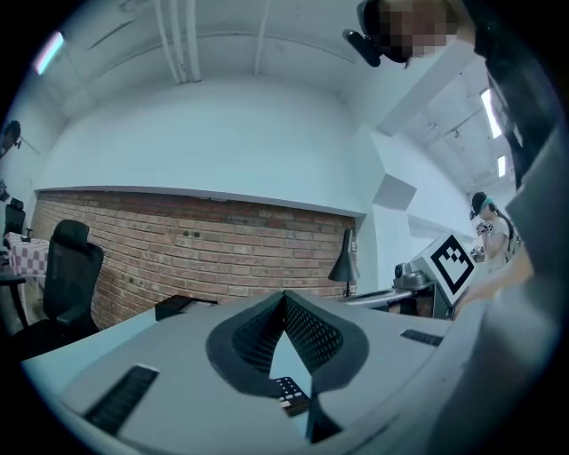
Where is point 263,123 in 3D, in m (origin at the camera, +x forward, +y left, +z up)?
(0.826, 0.154, 0.733)

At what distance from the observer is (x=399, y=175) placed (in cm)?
70.8

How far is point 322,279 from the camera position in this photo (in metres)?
0.787

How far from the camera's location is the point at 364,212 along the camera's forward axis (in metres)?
0.817

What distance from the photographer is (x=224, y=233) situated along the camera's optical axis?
732 mm

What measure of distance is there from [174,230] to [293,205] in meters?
0.730

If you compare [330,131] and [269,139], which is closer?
[269,139]

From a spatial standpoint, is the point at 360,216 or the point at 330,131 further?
the point at 330,131

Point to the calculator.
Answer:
(290, 395)

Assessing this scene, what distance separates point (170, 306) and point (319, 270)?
32.07 inches

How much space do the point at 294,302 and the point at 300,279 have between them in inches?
29.02

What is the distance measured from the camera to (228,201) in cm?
77.9

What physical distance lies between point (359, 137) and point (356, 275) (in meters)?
1.033

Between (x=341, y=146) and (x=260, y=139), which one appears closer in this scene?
(x=260, y=139)

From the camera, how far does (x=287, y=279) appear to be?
74.5 cm

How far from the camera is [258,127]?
2.644ft

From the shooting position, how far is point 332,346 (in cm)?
4.8

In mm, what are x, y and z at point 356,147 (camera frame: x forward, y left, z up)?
(928, -579, 632)
